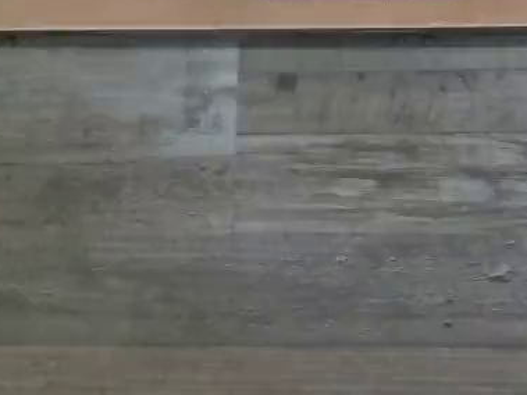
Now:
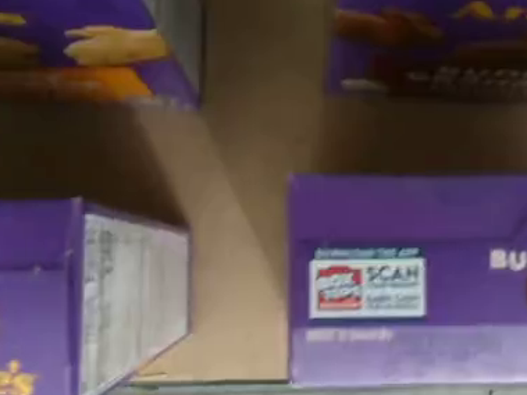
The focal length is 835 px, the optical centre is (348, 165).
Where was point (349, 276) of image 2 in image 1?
out of view
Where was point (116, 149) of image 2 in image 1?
out of view
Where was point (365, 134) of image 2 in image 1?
out of view
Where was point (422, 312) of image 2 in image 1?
out of view
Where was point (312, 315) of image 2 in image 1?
out of view
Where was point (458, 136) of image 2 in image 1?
out of view
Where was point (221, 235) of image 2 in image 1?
out of view
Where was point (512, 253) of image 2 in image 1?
out of view
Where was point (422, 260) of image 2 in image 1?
out of view
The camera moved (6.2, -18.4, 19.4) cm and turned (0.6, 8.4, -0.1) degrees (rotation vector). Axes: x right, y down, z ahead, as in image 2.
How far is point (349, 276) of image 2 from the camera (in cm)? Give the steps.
Match in image 1: out of view, so can't triangulate
Depth ≈ 18.1 cm
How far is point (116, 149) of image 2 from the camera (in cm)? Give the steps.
Match in image 1: out of view, so can't triangulate
Depth ≈ 38.0 cm
